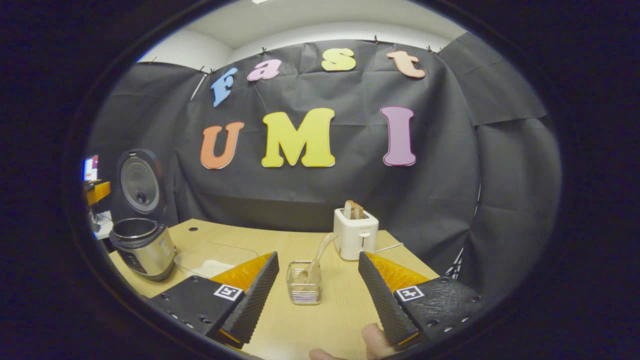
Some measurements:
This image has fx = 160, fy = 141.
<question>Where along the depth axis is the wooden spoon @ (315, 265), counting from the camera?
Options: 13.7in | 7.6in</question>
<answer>13.7in</answer>
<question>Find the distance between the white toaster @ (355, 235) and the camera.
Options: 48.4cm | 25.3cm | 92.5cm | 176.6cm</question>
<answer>48.4cm</answer>
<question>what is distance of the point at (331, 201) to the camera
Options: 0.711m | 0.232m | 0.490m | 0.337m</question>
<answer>0.711m</answer>
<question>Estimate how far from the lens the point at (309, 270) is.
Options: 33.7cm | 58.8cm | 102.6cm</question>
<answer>33.7cm</answer>
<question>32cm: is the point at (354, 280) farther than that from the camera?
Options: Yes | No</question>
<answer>Yes</answer>
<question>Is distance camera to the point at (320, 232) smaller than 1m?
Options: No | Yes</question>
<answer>Yes</answer>
